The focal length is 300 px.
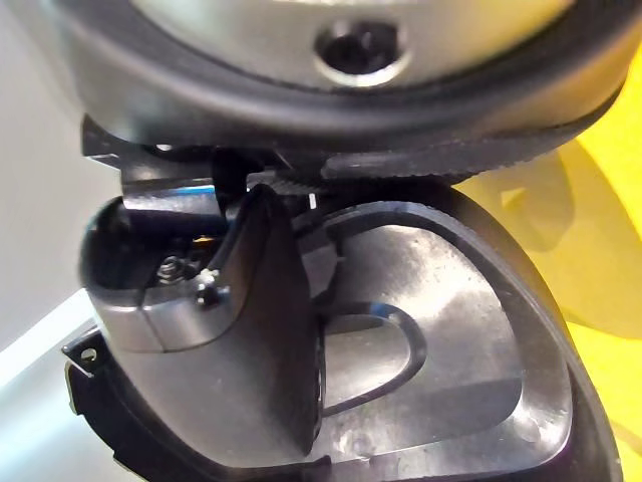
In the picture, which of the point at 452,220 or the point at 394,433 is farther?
the point at 394,433

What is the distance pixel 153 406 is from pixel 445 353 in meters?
0.093

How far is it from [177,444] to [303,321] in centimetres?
11.4

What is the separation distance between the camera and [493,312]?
0.341 feet

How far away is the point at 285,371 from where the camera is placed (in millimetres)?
69

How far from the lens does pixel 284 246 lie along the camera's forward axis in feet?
0.227

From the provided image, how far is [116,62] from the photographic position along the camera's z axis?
4.0cm

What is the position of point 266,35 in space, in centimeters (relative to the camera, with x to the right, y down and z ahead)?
(-0.8, -2.7, 3.9)

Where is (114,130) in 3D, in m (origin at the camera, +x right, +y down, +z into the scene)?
(-0.037, -0.020, 0.052)

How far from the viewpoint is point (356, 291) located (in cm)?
10.6

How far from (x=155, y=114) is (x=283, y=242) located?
0.111 feet

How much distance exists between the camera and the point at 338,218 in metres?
0.092

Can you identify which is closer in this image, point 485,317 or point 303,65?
point 303,65

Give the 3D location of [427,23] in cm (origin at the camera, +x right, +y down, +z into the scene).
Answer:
(1.3, -2.9, 3.8)

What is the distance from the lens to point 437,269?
0.327 ft

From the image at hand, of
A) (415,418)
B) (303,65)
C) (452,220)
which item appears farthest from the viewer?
(415,418)

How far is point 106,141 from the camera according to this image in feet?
0.184

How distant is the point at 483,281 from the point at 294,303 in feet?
0.216

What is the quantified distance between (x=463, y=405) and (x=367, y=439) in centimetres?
4.6

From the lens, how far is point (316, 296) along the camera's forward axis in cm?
10.7

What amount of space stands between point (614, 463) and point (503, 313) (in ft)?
0.208

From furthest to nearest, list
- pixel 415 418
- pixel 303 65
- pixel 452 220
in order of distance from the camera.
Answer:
pixel 415 418
pixel 452 220
pixel 303 65

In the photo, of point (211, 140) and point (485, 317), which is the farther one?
point (485, 317)
